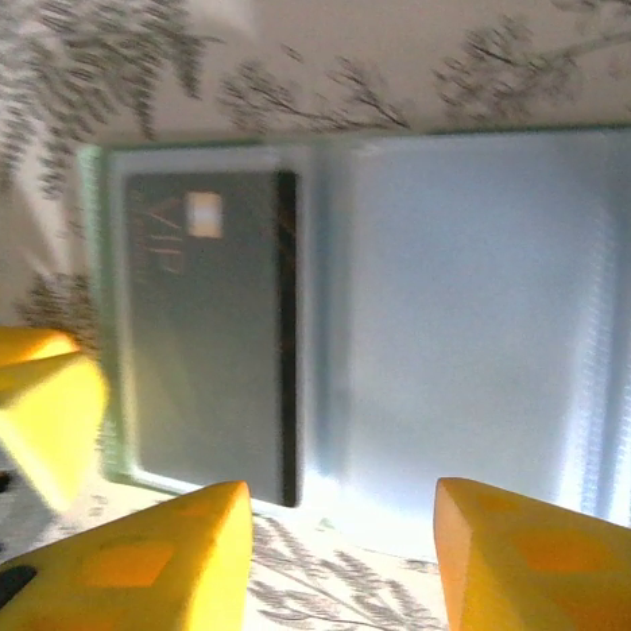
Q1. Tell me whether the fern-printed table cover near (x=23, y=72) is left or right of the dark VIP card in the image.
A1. left

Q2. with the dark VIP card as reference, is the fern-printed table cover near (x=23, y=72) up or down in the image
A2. up

